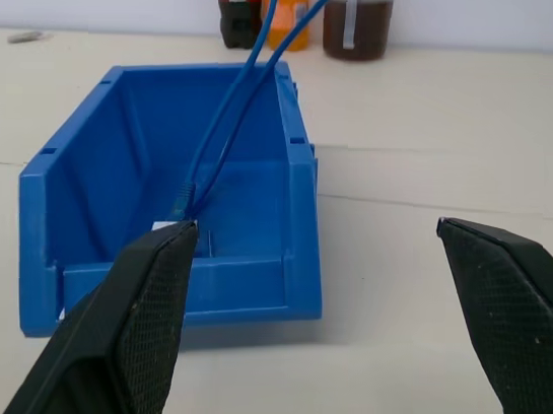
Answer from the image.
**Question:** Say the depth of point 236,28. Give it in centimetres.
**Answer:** Roughly 56.7 centimetres from the viewpoint.

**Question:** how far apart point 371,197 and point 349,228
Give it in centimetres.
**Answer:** Around 4.0 centimetres.

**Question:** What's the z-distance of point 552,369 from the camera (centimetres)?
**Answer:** I'd say 6.2 centimetres.

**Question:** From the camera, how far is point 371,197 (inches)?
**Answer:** Point 371,197 sits about 11.6 inches away.

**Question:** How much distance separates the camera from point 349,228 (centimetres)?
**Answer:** I'd say 26.7 centimetres.

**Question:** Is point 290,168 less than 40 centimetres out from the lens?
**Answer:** yes

